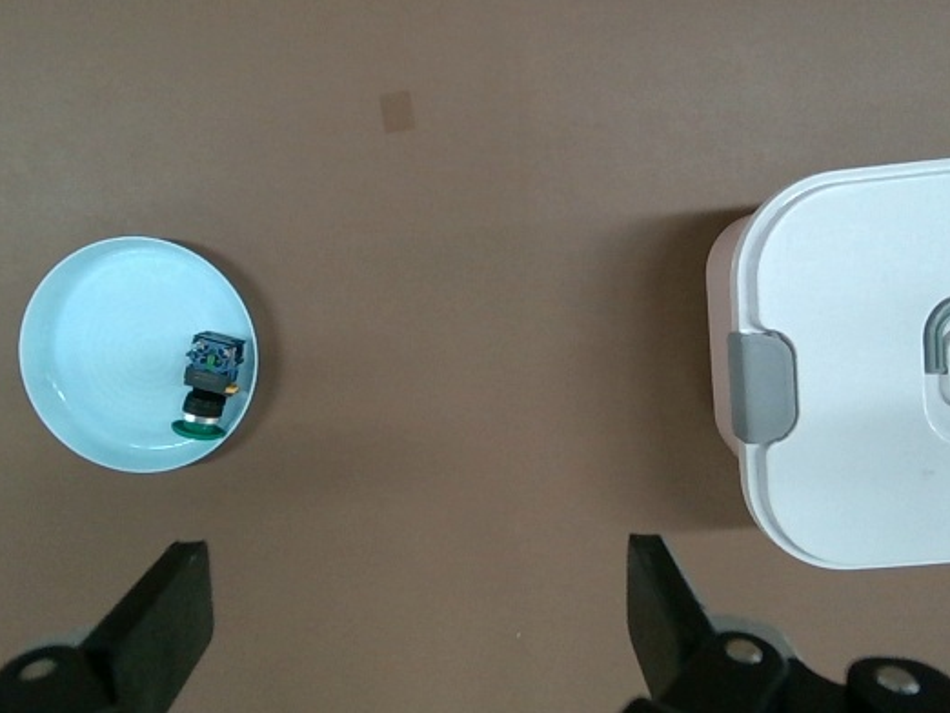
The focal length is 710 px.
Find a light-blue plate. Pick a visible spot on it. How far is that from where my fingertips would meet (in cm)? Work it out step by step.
Where the fingertips would meet: at (423, 550), depth: about 16.4 cm
Light-blue plate: at (117, 313), depth: about 55.5 cm
Ahead = object depth - fingertip depth = 55.5 - 16.4 = 39.1 cm
Right of the fingertips: about -26.7 cm
Down from the fingertips: about -3.9 cm
Total distance = sqrt(ahead^2 + right^2 + down^2) = sqrt(39.1^2 + (-26.7)^2 + (-3.9)^2) = 47.5 cm
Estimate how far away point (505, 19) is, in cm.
53.1
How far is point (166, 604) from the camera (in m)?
0.13
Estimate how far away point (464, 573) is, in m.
0.57
